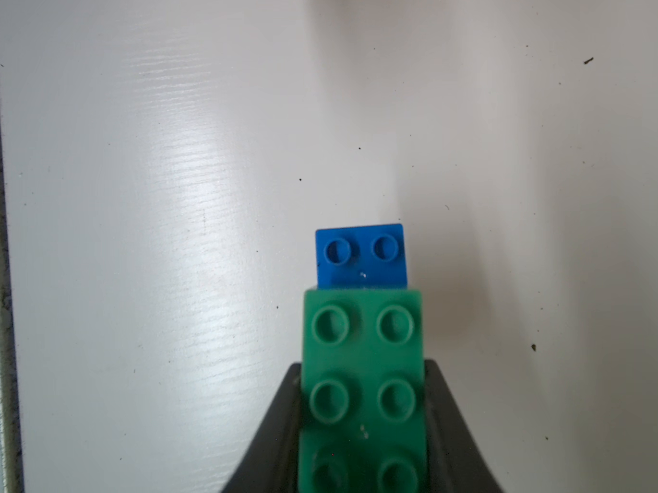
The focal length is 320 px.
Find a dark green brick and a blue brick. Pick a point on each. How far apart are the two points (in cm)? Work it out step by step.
Dark green brick: pixel (364, 398), depth ≈ 7.7 cm
Blue brick: pixel (361, 254), depth ≈ 9.6 cm
Offset across the image ≈ 2.9 cm
Depth offset = 9.6 - 7.7 = 1.9 cm
Straight-line distance = √(offset across the image² + depth offset²) = √(2.9² + 1.9²) = 3.5 cm
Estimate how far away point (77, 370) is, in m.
0.200
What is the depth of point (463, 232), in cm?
21.4
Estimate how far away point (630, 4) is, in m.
0.235
